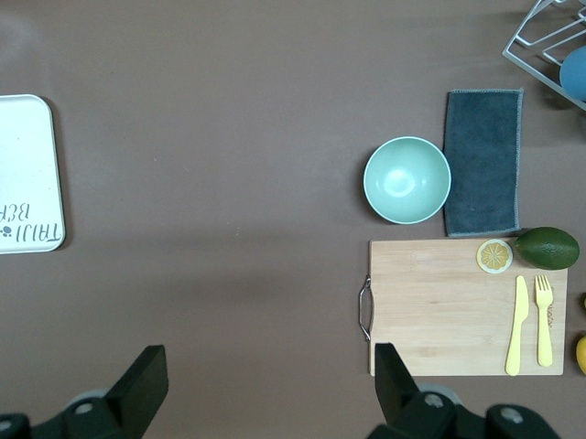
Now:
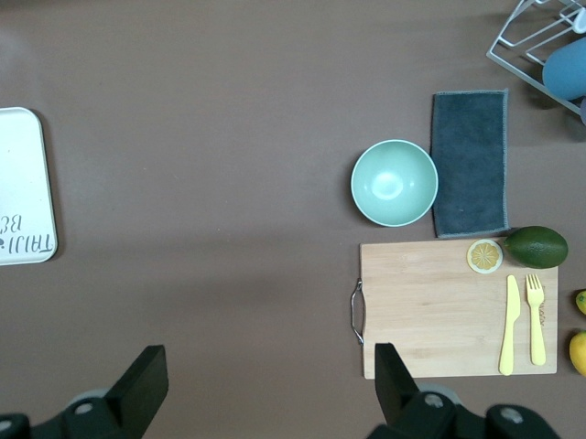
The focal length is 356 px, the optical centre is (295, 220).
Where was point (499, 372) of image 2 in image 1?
[505, 372]
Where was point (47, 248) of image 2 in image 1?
[54, 237]
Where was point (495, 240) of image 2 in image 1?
[506, 240]
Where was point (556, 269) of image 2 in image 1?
[565, 271]
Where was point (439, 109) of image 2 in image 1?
[453, 107]
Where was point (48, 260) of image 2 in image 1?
[55, 249]
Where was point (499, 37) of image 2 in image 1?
[516, 36]
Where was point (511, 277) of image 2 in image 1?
[520, 278]
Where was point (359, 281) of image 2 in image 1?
[368, 278]
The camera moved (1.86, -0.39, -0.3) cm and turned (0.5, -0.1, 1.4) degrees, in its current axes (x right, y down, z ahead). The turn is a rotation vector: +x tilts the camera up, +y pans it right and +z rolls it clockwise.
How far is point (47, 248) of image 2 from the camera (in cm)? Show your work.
Match in image 1: (54, 237)
Lens distortion: small
Corrected for the turn = (54, 237) rotated by (-0.5, 0.1, -1.4) degrees = (55, 246)
Shift in x = 55 − 47 = 8 px, too small to triangulate
Estimated depth ≈ 61.2 cm
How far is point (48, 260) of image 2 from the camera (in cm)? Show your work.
Match in image 1: (55, 249)
Lens distortion: small
Corrected for the turn = (55, 249) rotated by (-0.5, 0.1, -1.4) degrees = (57, 258)
Shift in x = 57 − 48 = 9 px, too small to triangulate
Estimated depth ≈ 61.9 cm
